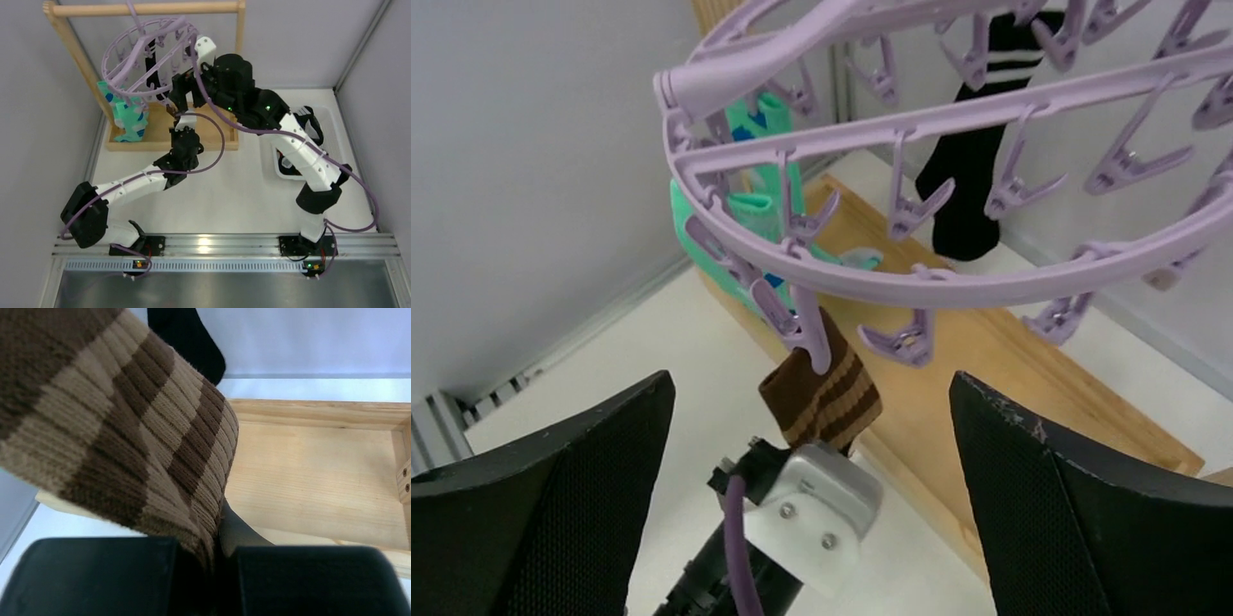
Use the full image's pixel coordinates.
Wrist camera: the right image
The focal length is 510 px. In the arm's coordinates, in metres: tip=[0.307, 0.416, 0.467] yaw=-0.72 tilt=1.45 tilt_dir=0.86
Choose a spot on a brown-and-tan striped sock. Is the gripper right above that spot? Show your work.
Brown-and-tan striped sock: at (828, 391)
Going straight down, the gripper lands at: (822, 453)
Error right in the image ≈ 0.001 m
Error up in the image ≈ 0.057 m
Image right, in the arm's axes = (cos(yaw), sin(yaw)) = (cos(-0.72), sin(-0.72)) = (0.752, -0.659)
Image up, in the arm's axes = (-sin(yaw), cos(yaw)) = (0.659, 0.752)
Move = error right × image right + error up × image up = 0.001 × (0.752, -0.659) + 0.057 × (0.659, 0.752) = (0.038, 0.042) m
Target = tip + move = (0.307, 0.416) + (0.038, 0.042) = (0.345, 0.458) m
Length of the move = √(0.038² + 0.042²) = 0.057 m
Lined up (within 0.02 m)? 0.057 ≥ 0.02, so no
